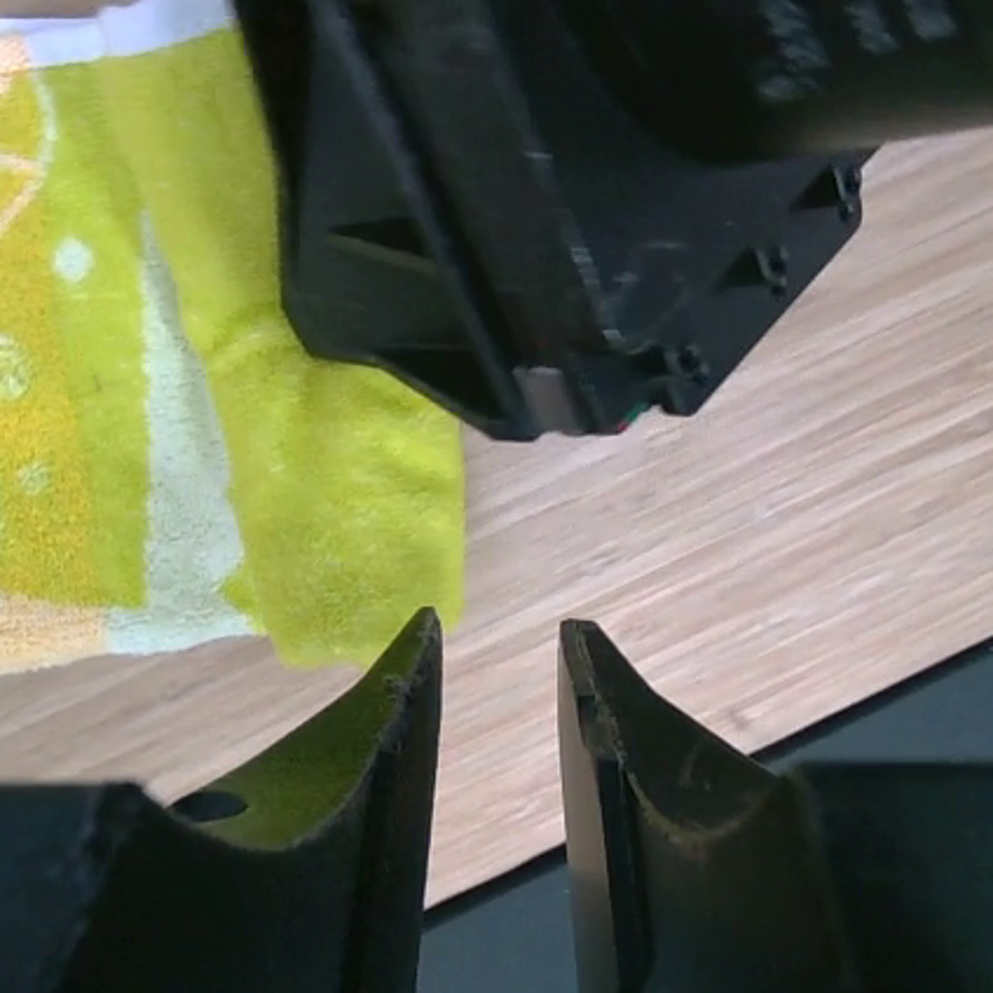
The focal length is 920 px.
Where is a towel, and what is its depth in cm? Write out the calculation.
Location: (64, 441)
Endpoints: (69, 23), (124, 653)
Size in pixels = sqrt((124 - 69)^2 + (653 - 23)^2) = 632 px
Physical size ≈ 13.6 cm
Depth = focal length * physical size / size in pixels = 920 * 13.6 / 632 = 19.8 cm
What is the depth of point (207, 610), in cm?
21.9
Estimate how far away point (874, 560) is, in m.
0.254
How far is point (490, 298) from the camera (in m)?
0.106
